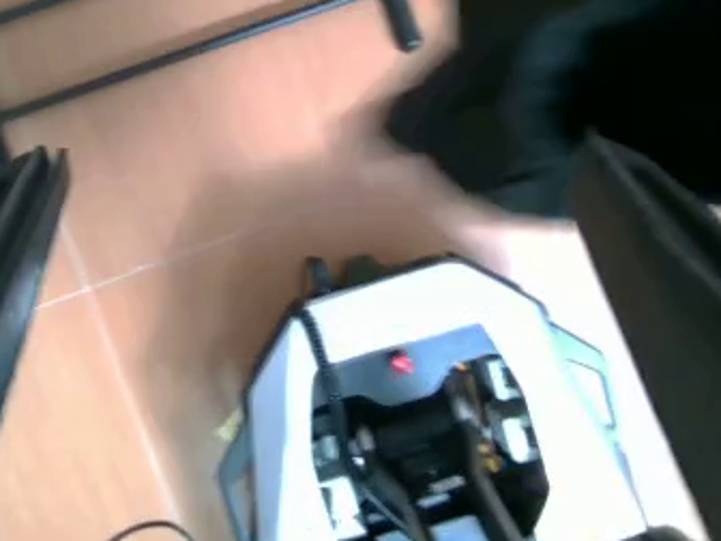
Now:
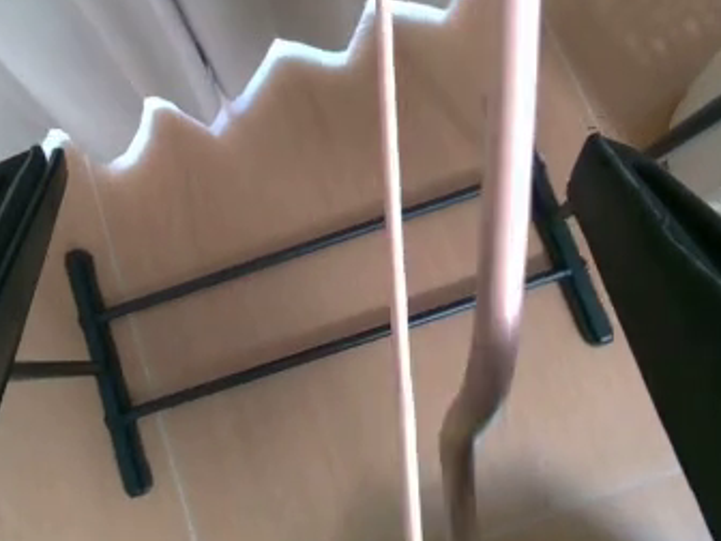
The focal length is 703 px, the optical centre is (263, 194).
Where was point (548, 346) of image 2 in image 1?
[367, 54]
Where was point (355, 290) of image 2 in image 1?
[196, 5]
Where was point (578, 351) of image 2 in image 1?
[392, 57]
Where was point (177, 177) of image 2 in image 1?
out of view
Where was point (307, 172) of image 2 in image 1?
out of view
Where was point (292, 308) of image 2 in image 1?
[142, 21]
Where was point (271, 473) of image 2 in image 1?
[126, 166]
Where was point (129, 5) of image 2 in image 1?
out of view
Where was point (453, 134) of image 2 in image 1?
out of view
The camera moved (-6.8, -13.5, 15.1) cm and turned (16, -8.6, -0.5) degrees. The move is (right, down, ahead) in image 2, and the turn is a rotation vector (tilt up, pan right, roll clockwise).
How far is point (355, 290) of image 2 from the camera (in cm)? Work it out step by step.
Same point in image 1: (196, 5)
Lens distortion: small
With the camera's turn undone = (196, 5) rotated by (-16, 8.6, 0.5) degrees = (304, 206)
Parallax in y = 206 − 290 = -84 px
Pixels from centre = 206 − 194 = 12 px
Depth = (focal length × move down − pixels from centre × move ahead) / parallax = (703 × (-13.5) − 12 × 15.1) / (-84) = (-9490.5 − 181.2) / (-84) = -9671.7 / (-84) = 115.1 cm
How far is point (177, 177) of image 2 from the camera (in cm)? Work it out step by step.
Same point in image 1: out of view, so can't triangulate
Depth ≈ 121.1 cm
